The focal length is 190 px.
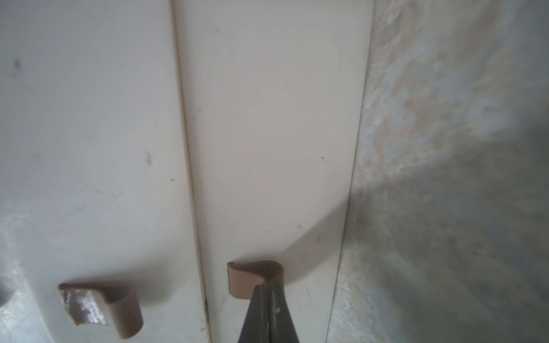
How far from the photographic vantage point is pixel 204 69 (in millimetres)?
73

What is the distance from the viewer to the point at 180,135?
0.255 ft

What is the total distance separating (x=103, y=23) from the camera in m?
0.064

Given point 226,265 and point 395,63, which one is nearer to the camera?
point 395,63

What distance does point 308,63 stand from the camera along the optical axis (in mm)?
77

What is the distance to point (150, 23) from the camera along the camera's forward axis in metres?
0.066

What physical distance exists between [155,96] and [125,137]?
0.019m

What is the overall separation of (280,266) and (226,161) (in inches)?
2.21

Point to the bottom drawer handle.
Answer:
(243, 279)

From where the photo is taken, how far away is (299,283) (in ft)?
0.350

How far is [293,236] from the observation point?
98 millimetres

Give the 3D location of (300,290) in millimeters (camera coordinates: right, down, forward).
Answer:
(19, 58, 108)

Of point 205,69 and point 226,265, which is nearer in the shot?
point 205,69

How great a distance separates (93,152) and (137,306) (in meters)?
0.068

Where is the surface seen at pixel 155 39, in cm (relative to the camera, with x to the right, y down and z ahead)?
(-3.9, -4.6, 6.7)

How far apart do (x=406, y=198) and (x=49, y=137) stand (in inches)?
5.11

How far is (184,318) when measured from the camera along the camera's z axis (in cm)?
10.4
